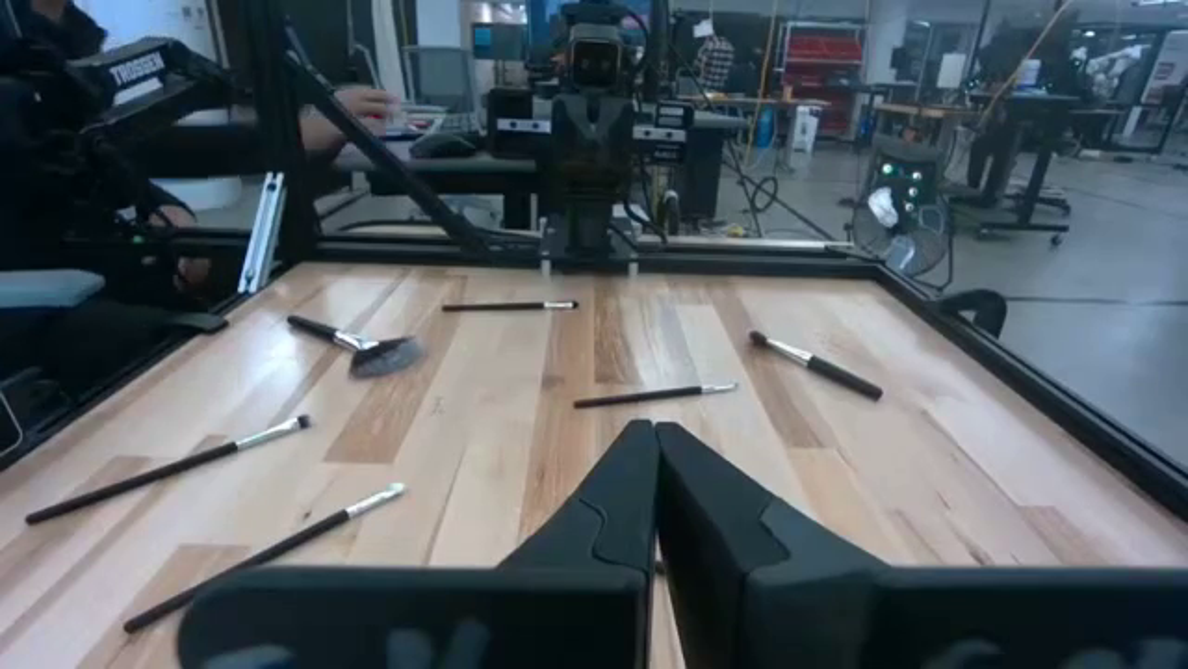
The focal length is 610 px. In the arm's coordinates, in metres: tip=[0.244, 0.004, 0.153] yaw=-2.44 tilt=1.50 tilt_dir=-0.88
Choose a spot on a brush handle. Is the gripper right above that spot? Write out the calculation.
Brush handle: pixel (229, 448)
Going straight down, the gripper lands: below the image
Gap right in the image ≈ -0.238 m
Gap up in the image ≈ 0.235 m
Image right, in the arm's axes = (cos(yaw), sin(yaw)) = (cos(-2.44), sin(-2.44)) = (-0.764, -0.645)
Image up, in the arm's axes = (-sin(yaw), cos(yaw)) = (0.645, -0.764)
Move = gap right × image right + gap up × image up = -0.238 × (-0.764, -0.645) + 0.235 × (0.645, -0.764) = (0.333, -0.026) m
New position = tip + move = (0.244, 0.004) + (0.333, -0.026) = (0.577, -0.022) m
Length of the move = √(0.333² + (-0.026)²) = 0.334 m
Lined up (within 0.02 m)? 0.334 ≥ 0.02, so no
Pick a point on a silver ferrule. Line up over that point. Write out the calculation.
Silver ferrule: pixel (394, 491)
Going straight down, the gripper lands: below the image
Gap right in the image ≈ -0.119 m
Gap up in the image ≈ 0.203 m
Image right, in the arm's axes = (cos(yaw), sin(yaw)) = (cos(-2.44), sin(-2.44)) = (-0.764, -0.645)
Image up, in the arm's axes = (-sin(yaw), cos(yaw)) = (0.645, -0.764)
Move = gap right × image right + gap up × image up = -0.119 × (-0.764, -0.645) + 0.203 × (0.645, -0.764) = (0.222, -0.078) m
New position = tip + move = (0.244, 0.004) + (0.222, -0.078) = (0.466, -0.074) m
Length of the move = √(0.222² + (-0.078)²) = 0.235 m
Lined up before moving (within 0.02 m)? 0.235 ≥ 0.02, so no
